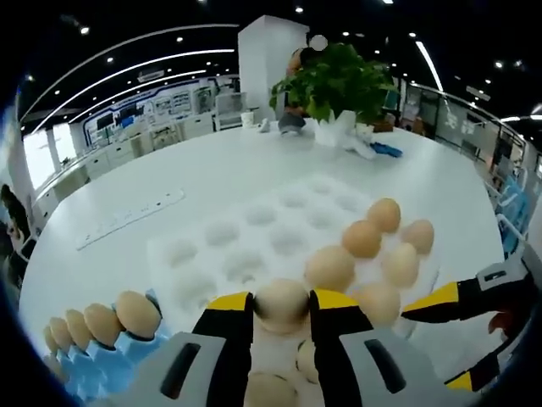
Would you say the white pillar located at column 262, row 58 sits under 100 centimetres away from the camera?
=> nope
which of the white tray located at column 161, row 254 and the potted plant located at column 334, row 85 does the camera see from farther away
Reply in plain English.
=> The potted plant, I'd say.
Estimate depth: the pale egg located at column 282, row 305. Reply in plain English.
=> That's 9.5 centimetres.
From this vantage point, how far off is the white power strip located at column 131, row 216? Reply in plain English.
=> 27.7 centimetres from the camera.
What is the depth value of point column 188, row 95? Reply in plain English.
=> Somewhere near 493.8 centimetres.
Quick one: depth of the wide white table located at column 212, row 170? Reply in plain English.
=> Estimated at 42.9 centimetres.
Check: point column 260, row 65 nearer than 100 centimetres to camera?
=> nope
